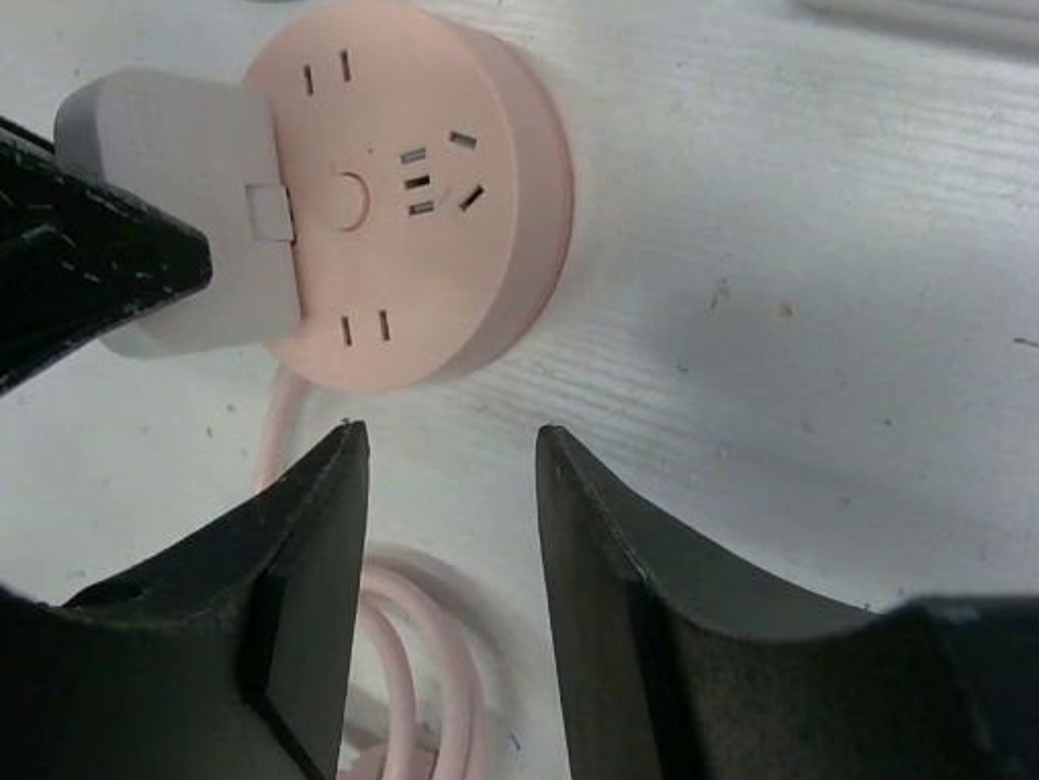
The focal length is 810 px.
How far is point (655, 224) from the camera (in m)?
0.19
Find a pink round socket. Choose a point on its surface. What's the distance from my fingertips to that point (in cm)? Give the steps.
Where the fingertips would meet: pixel (450, 445), depth: about 14.9 cm
Pink round socket: pixel (422, 140), depth: about 19.0 cm
Ahead = object depth - fingertip depth = 19.0 - 14.9 = 4.1 cm
Right of the fingertips: about -0.7 cm
Down from the fingertips: about -6.7 cm
Total distance = sqrt(ahead^2 + right^2 + down^2) = sqrt(4.1^2 + (-0.7)^2 + (-6.7)^2) = 7.9 cm
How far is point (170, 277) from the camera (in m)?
0.17
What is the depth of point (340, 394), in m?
0.25
